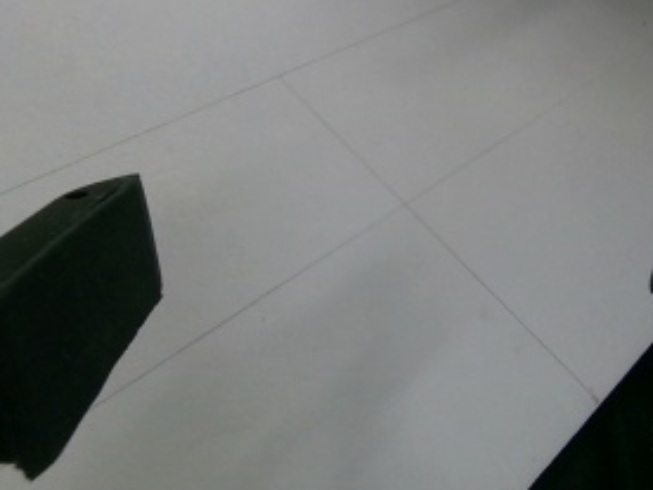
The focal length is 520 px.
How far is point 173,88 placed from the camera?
0.797ft

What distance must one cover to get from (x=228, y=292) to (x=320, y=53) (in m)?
0.141

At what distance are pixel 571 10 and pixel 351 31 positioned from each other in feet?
0.485

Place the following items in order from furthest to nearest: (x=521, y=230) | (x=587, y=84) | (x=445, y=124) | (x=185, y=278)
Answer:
(x=587, y=84) > (x=445, y=124) > (x=521, y=230) > (x=185, y=278)

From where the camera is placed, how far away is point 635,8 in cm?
31.8

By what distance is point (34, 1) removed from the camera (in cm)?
26.4

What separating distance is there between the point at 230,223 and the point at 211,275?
0.024 metres

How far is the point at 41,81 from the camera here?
0.777ft

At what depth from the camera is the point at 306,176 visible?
22.3cm

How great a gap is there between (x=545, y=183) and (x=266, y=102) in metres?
0.137

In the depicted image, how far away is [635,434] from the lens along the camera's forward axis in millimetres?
183

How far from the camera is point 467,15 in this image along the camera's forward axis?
0.296 m

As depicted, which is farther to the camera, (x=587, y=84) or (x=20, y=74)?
(x=587, y=84)

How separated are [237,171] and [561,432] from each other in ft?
0.530

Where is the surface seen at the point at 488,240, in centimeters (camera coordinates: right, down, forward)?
(6.9, -0.2, 21.4)

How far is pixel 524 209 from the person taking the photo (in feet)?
0.737

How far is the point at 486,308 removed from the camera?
197 mm

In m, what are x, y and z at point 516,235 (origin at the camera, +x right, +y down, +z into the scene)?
(0.083, -0.004, 0.217)

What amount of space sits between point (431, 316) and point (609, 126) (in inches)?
6.10

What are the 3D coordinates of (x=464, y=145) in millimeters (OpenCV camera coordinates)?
(67, -48, 241)

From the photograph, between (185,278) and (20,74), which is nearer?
(185,278)

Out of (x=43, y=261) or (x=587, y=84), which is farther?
(x=587, y=84)

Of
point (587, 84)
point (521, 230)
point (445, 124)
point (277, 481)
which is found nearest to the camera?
point (277, 481)
